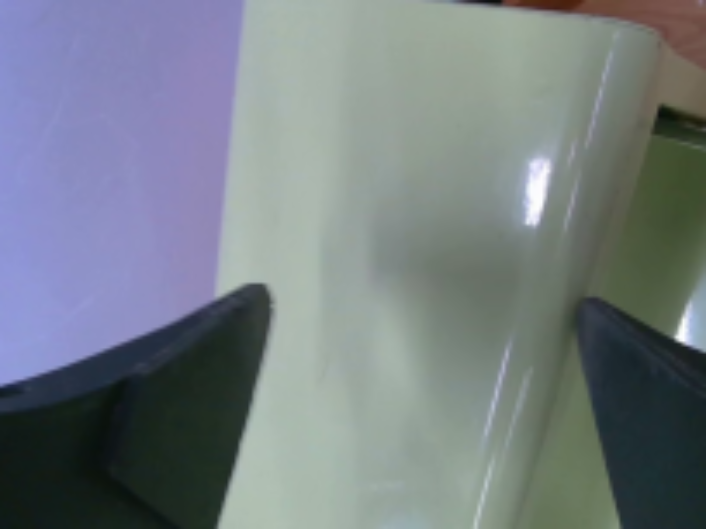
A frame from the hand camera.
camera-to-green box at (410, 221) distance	15.7 centimetres.
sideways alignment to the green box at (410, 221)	Left by 0.4 centimetres.
